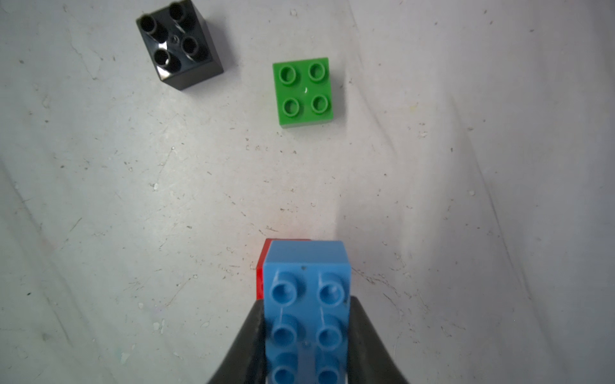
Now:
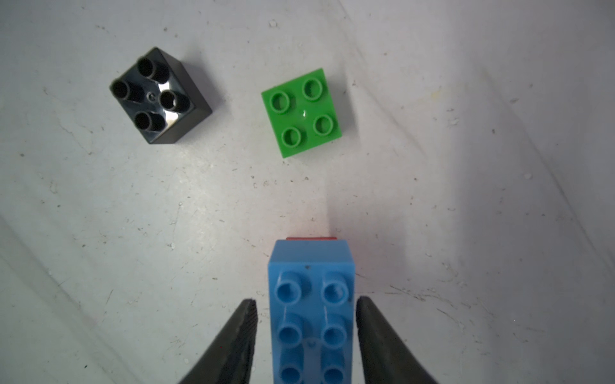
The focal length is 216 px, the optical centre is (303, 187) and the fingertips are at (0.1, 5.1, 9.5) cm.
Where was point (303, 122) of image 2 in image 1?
[304, 97]
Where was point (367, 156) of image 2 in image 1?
[350, 145]
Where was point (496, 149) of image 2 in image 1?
[451, 165]
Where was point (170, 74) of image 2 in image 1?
[196, 25]
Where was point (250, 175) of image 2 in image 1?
[245, 137]
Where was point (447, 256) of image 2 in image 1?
[399, 247]
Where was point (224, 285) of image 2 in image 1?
[197, 235]
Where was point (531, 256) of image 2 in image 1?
[465, 261]
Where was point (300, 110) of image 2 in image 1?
[303, 86]
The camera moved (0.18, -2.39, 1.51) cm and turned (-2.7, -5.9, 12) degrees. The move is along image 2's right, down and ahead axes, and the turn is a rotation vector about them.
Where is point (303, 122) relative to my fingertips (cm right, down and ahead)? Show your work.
Same point in image 1: (304, 97)
Lens distortion: small, but non-square pixels can throw off triangulation
Estimated depth ≈ 10.7 cm
Right of the camera ≈ 0.0 cm
Down from the camera ≈ -3.0 cm
From the fingertips = (right, down, depth) - fingertips = (0.0, -3.0, 10.7) - (0.1, 5.1, 9.5) = (-0.1, -8.1, 1.2) cm
If I closed now, would that point be between the fingertips? no
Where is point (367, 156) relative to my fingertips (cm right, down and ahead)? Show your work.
Same point in image 1: (350, 145)
Lens distortion: small
Corrected for the turn = (350, 145) rotated by (2.7, 5.9, -12) degrees = (363, 122)
Disparity in y = 122 - 156 = -34 px
Pixels from centre = 122 - 187 = -65 px
Depth = (focal length × move down - pixels from centre × move ahead) / disparity = (216 × (-2.39) - (-65) × 1.51) / (-34) = (-516.24 - (-98.15)) / (-34) = -418.09 / (-34) = 12.3 cm
Right of the camera = (x - centre x) × depth / focal length = (367 - 303) × 12.3 / 216 = 3.6 cm
Down from the camera = (y - centre y) × depth / focal length = (156 - 187) × 12.3 / 216 = -1.8 cm
From the fingertips = (right, down, depth) - fingertips = (3.6, -1.8, 12.3) - (0.1, 5.1, 9.5) = (3.5, -6.9, 2.8) cm
If I closed now, would that point be between the fingertips? no
